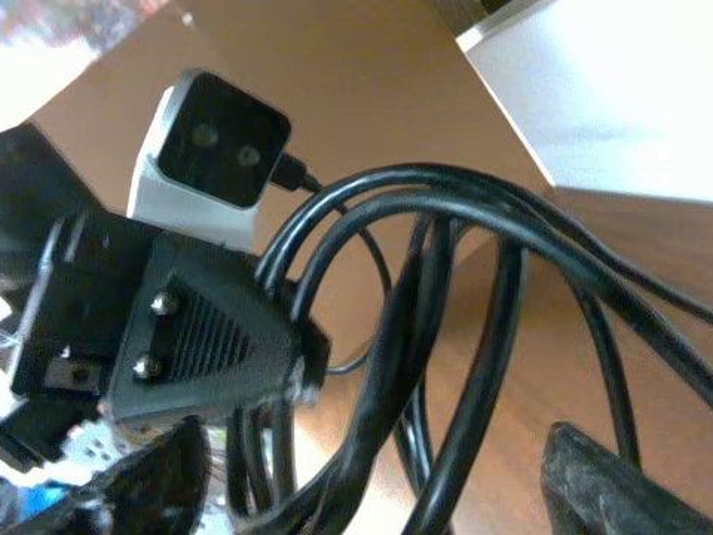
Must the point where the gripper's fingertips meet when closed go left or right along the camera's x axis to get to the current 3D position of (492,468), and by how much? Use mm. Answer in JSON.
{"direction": "right", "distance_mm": 162}

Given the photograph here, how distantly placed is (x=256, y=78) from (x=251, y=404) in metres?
0.901

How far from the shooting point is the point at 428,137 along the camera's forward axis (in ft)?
3.320

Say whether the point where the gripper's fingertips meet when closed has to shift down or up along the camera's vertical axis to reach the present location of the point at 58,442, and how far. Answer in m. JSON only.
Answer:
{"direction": "down", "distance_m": 0.130}

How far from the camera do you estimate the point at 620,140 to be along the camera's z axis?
30.30 inches

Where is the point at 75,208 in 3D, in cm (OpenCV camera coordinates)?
(-12.8, -2.7, 22.6)

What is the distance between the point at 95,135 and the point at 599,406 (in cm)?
91.6

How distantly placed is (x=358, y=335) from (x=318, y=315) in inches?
4.12

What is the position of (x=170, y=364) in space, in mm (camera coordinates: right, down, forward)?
(-59, 31, 157)

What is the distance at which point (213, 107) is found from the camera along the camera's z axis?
18.3 centimetres

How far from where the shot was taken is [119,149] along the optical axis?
0.900 meters

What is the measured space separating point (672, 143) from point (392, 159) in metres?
0.510

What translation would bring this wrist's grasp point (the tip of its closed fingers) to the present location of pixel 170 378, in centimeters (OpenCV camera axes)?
(-6.2, 0.0, 5.8)

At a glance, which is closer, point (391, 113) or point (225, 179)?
point (225, 179)

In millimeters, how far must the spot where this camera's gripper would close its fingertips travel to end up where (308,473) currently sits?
825

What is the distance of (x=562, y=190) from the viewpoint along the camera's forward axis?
1040 millimetres

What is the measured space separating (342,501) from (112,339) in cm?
11.5

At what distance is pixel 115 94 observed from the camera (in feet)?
2.895

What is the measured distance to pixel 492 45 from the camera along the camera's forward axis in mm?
891

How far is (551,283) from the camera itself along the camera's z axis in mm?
804

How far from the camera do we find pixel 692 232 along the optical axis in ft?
2.180

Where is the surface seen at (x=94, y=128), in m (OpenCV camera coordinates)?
(-0.469, -0.250, 0.885)

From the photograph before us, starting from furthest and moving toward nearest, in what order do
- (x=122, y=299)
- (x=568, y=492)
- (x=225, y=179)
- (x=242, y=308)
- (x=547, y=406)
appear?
1. (x=547, y=406)
2. (x=225, y=179)
3. (x=122, y=299)
4. (x=242, y=308)
5. (x=568, y=492)

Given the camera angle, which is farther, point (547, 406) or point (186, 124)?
point (547, 406)

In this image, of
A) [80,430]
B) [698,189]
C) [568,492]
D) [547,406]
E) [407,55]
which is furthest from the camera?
[407,55]

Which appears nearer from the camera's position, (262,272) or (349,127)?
(262,272)

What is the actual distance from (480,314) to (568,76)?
430 millimetres
